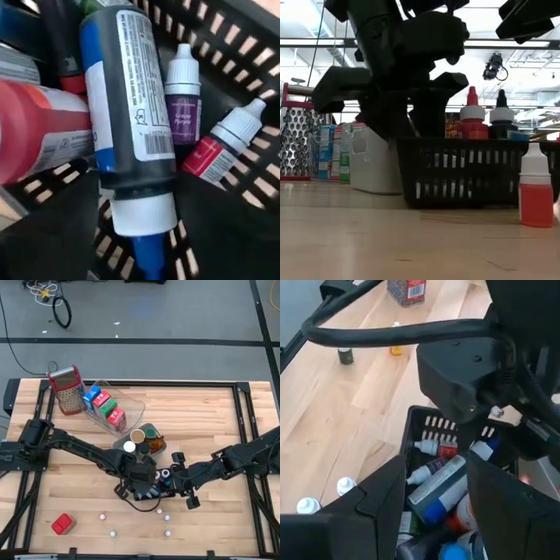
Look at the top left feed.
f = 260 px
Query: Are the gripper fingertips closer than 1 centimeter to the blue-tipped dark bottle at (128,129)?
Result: No.
